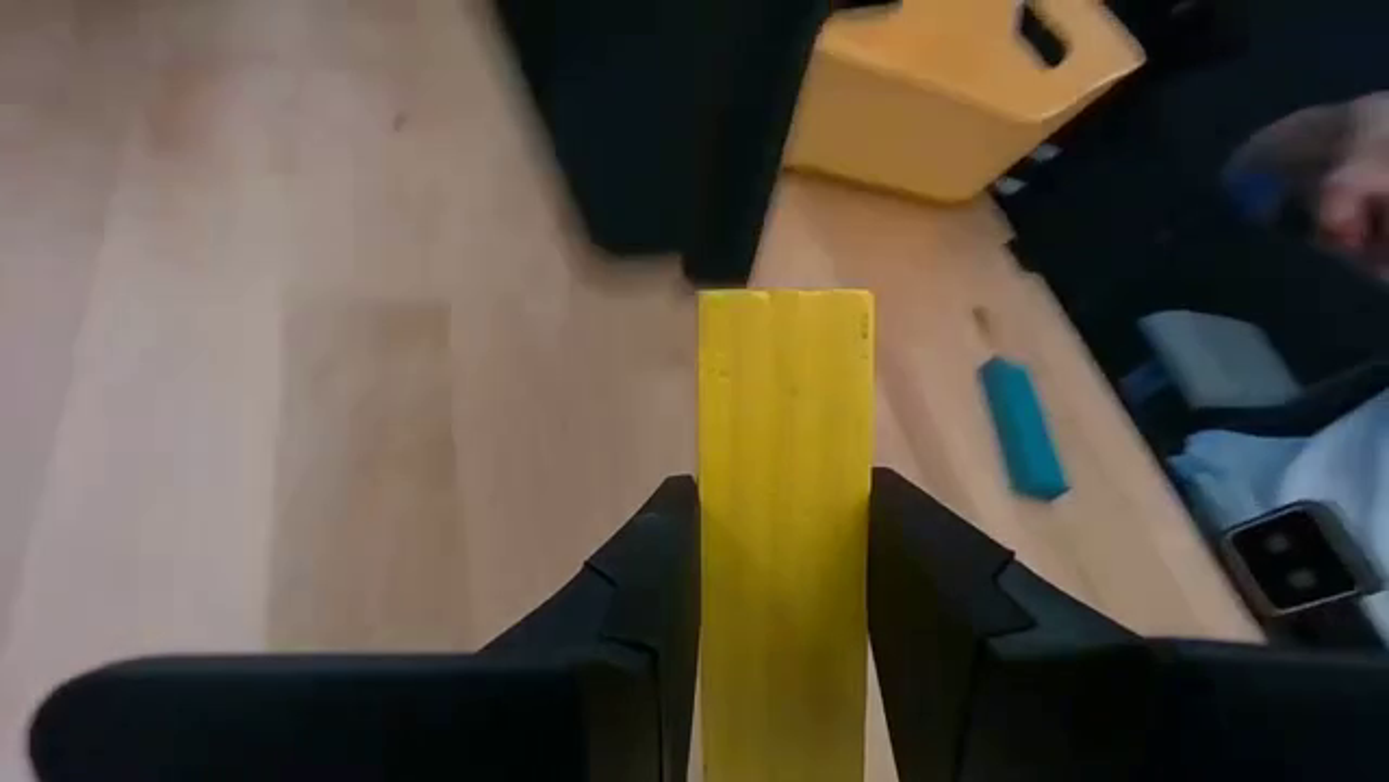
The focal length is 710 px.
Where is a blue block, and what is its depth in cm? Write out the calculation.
Pixel: (1014, 405)
Edges: (998, 359), (1044, 498)
Apparent size = sqrt((1044 - 998)^2 + (498 - 359)^2) = 146 px
Actual size: about 7.3 cm
Depth = focal length * actual size / apparent size = 710 * 7.3 / 146 = 35.5 cm
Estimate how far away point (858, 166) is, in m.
0.392
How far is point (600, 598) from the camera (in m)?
0.068
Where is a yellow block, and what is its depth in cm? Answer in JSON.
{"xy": [788, 337], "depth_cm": 9.4}
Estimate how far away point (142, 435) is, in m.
0.177
